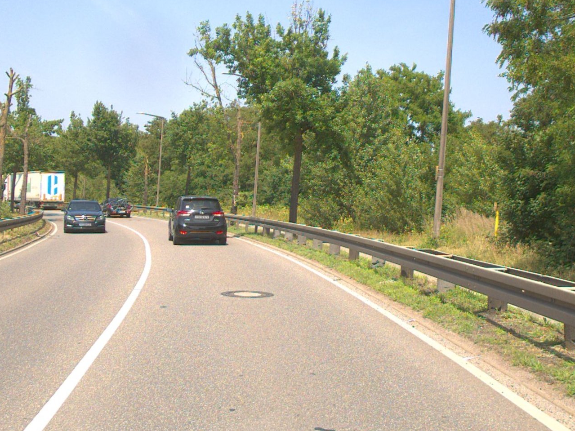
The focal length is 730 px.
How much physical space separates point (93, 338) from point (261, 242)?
16.7m

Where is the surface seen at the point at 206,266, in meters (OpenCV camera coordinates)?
(-1.80, 1.09, 16.12)

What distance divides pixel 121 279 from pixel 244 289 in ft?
9.02

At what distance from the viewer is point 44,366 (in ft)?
21.6

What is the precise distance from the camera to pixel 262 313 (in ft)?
31.8

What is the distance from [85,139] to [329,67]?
4792 cm

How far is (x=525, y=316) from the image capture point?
8.53 meters

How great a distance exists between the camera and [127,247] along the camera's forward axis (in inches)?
860

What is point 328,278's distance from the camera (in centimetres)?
1404

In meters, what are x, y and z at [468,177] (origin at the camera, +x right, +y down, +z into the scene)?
(7.41, -1.50, 29.89)

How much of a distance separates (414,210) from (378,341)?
79.9ft

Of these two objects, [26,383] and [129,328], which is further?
[129,328]

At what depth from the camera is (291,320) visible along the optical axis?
920 centimetres

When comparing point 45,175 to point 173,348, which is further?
point 45,175

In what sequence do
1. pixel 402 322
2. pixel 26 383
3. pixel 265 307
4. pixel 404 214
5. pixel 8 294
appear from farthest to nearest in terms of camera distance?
pixel 404 214
pixel 8 294
pixel 265 307
pixel 402 322
pixel 26 383

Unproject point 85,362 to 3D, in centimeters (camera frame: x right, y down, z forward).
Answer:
(-188, 131, 676)

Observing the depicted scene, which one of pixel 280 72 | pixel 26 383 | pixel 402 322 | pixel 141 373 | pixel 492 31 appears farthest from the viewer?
pixel 280 72

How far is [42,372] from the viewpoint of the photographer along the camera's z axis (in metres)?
6.41

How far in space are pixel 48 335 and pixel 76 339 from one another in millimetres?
448

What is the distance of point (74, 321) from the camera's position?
29.6ft

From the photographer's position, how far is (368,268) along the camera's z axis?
1421cm

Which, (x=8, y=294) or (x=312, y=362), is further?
(x=8, y=294)

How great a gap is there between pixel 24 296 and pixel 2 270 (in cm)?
424
